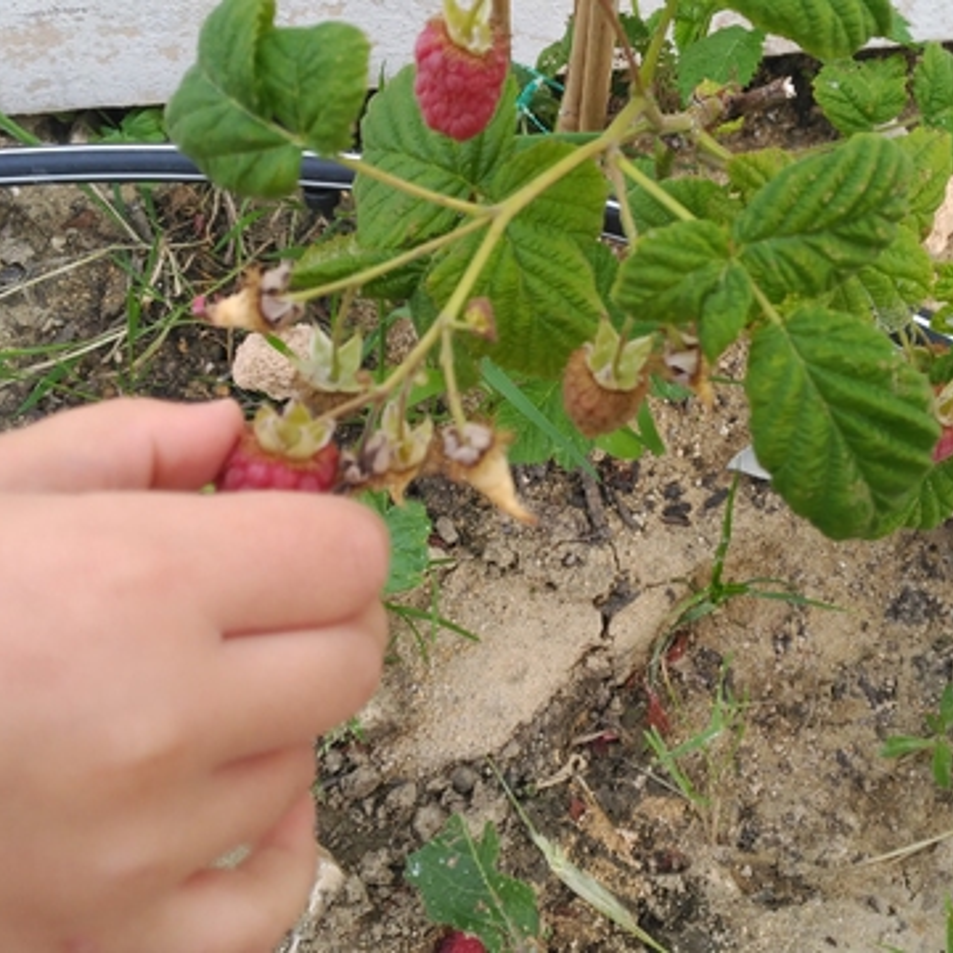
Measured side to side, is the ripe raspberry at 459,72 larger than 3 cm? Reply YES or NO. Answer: NO
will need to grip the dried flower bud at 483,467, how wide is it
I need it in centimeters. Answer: 0.9 cm
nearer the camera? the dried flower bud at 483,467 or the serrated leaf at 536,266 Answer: the dried flower bud
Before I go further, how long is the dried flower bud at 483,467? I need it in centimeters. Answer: 2.0 cm
